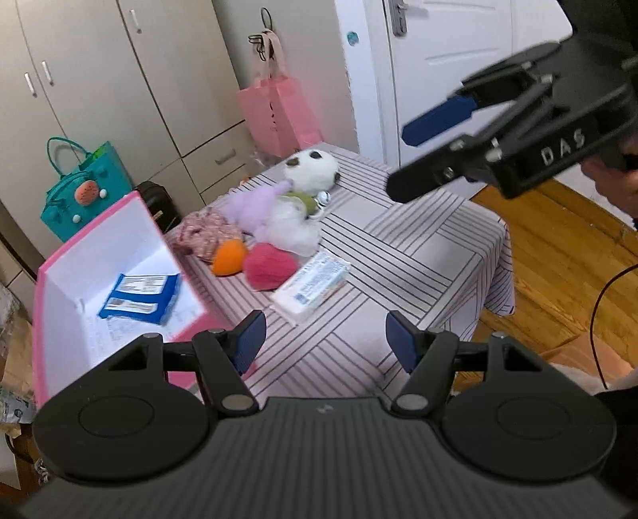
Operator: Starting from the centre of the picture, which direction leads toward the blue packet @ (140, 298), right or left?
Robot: Left
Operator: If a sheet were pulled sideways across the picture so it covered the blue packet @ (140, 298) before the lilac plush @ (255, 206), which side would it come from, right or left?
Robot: Left
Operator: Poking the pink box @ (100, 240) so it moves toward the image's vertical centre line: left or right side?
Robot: Left
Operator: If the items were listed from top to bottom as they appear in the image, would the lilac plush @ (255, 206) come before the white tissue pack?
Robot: Yes
